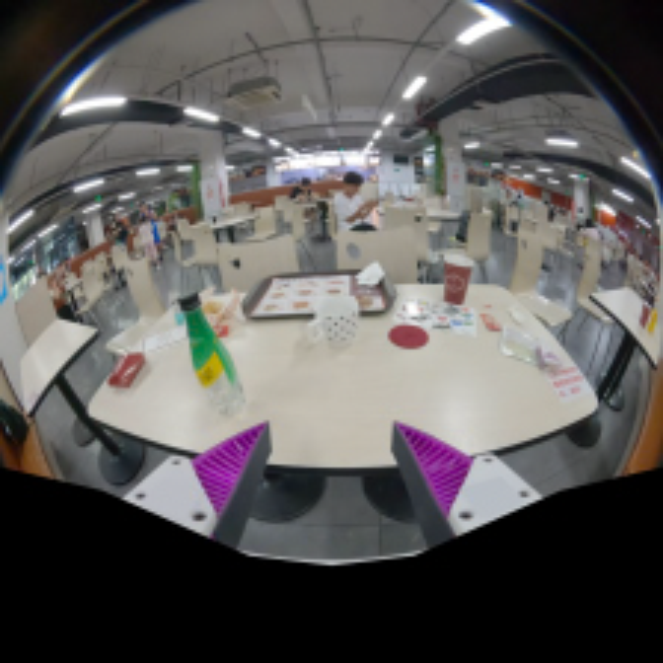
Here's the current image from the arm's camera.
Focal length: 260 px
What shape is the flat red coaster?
round
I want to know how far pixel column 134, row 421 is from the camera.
Around 37.3cm.
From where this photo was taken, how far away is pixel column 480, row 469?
Around 8.1cm.
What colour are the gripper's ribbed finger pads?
The ribbed finger pads are purple.
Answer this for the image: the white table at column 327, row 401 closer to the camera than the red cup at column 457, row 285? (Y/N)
Y.
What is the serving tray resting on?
the table
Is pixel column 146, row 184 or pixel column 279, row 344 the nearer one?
Pixel column 279, row 344.
